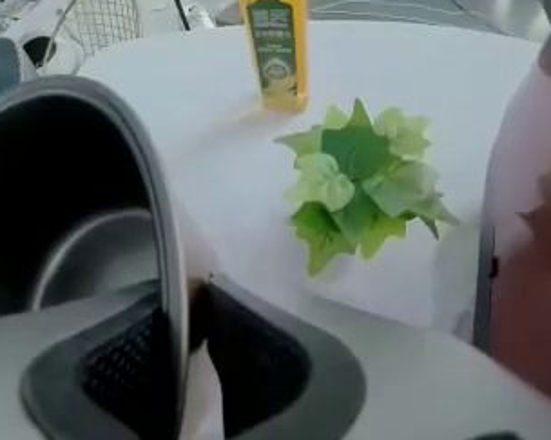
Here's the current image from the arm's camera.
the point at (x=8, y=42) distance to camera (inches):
12.1
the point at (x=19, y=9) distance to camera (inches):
19.2
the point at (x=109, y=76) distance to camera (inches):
13.0
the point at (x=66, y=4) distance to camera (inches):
23.4
